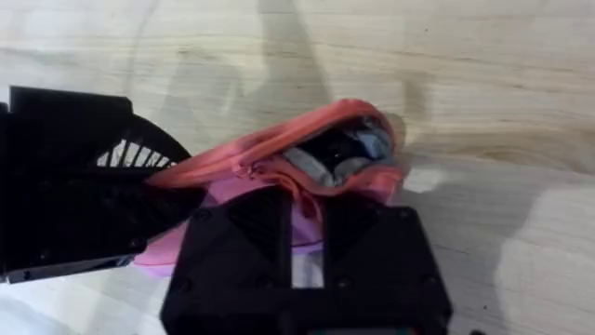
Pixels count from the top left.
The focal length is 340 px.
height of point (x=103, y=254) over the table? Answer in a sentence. Its height is 13 centimeters.
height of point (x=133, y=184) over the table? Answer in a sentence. Its height is 10 centimeters.
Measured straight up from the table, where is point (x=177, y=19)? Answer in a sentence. Its height is 0 centimeters.
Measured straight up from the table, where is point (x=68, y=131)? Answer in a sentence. It's 13 centimeters up.
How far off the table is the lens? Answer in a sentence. It's 24 centimeters up.
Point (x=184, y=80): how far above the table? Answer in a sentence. It's 0 centimeters up.
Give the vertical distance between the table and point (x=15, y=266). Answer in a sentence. Its height is 16 centimeters.
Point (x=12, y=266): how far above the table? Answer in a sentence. It's 16 centimeters up.
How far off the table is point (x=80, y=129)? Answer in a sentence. Its height is 13 centimeters.
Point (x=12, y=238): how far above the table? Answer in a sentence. Its height is 16 centimeters.
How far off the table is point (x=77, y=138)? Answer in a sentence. Its height is 13 centimeters.
